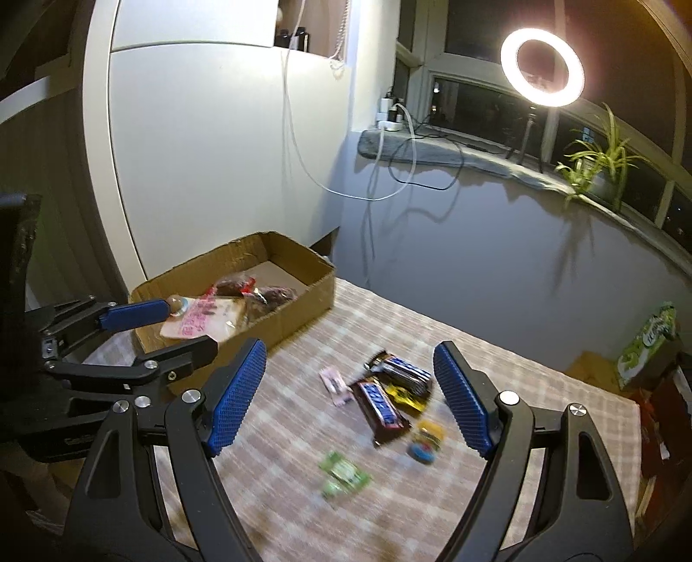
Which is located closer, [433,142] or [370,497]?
[370,497]

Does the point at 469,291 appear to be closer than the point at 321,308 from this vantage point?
No

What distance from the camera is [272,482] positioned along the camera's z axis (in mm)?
173

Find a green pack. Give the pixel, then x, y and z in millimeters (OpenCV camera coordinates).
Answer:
(344, 474), at (-1, 176, 185)

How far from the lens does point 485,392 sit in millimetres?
73

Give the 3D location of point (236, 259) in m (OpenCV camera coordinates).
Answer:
(-0.171, -0.022, 0.394)

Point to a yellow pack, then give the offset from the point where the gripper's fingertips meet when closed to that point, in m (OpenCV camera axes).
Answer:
(405, 396), offset (0.060, 0.091, 0.121)

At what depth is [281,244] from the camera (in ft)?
1.333

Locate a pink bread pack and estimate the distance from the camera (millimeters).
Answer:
(203, 318), 275 millimeters

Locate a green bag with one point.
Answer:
(649, 342)

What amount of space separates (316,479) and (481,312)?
0.695m

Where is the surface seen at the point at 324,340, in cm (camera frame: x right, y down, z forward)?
(-2.6, 8.3, 31.8)

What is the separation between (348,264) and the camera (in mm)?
904

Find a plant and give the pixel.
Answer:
(601, 164)

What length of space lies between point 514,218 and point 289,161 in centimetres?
55.2

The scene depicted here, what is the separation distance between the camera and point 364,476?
186 mm

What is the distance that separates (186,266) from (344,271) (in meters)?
0.636

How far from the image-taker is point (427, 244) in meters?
0.724

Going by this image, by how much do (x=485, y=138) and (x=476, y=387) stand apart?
4.259ft

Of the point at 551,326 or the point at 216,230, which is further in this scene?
the point at 551,326

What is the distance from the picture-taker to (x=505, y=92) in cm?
84.5

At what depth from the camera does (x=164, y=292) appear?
12.12 inches

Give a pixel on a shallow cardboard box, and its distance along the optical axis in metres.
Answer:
[303, 303], 0.303 metres
